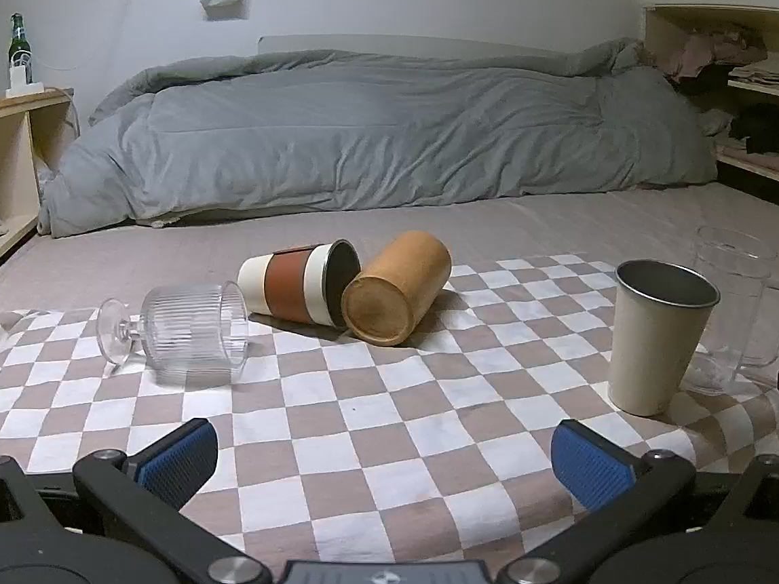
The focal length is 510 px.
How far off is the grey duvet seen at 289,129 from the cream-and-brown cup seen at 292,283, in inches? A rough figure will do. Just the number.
29
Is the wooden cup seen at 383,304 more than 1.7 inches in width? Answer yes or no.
Yes
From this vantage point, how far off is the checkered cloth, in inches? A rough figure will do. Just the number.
13
